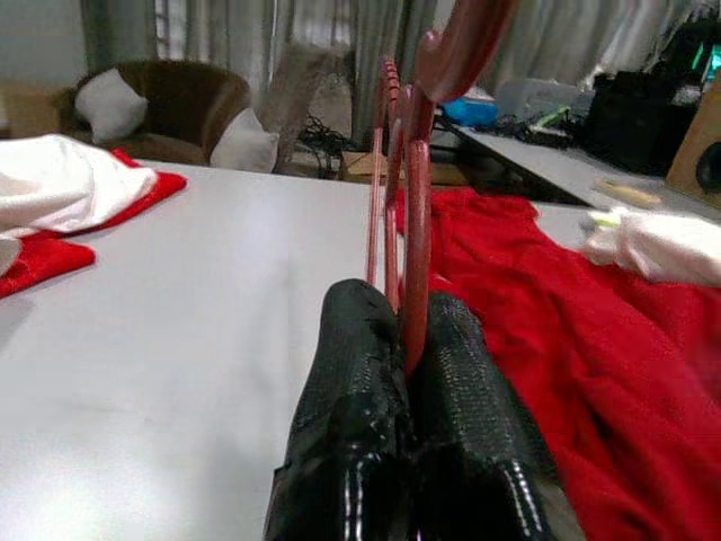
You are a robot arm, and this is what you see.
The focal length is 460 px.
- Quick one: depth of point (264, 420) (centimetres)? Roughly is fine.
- Roughly 26 cm.
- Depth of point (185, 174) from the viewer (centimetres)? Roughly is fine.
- That's 64 cm.
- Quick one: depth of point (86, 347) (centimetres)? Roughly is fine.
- Its depth is about 30 cm.
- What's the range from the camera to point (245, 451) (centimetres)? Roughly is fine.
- I'd say 24 cm.
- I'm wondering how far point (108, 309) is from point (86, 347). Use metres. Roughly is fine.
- It comes to 0.05 m.
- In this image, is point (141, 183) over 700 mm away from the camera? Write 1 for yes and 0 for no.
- 0
